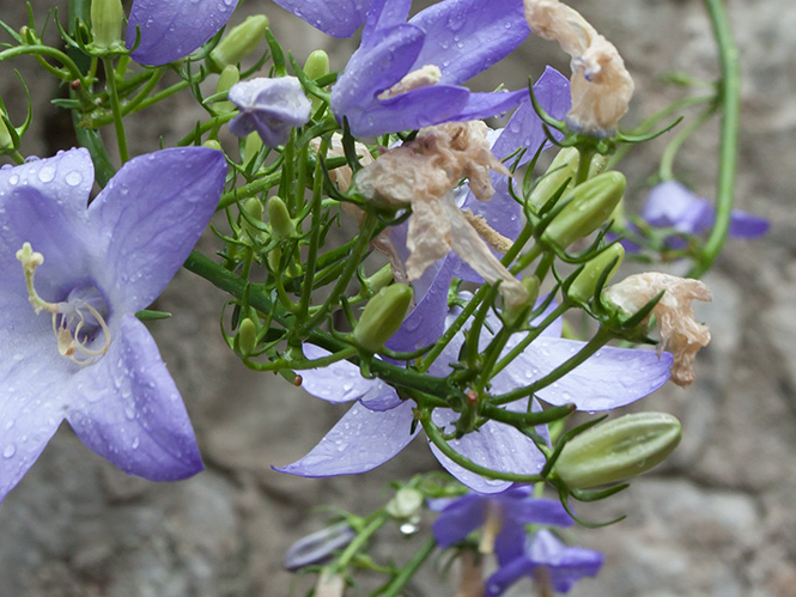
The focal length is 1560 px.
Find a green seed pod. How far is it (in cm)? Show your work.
Position in the image: (618, 450)
Edges: (556, 474), (679, 426)
Size in pixels = √((679 - 556)² + (474 - 426)²) = 132 px
True size ≈ 1.4 cm
Depth = focal length · true size / size in pixels = 1560 · 1.4 / 132 = 16.5 cm
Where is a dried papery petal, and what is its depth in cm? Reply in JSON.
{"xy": [587, 60], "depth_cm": 15.7}
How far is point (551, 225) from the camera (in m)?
0.159
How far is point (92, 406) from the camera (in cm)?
15.1
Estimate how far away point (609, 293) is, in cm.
16.2
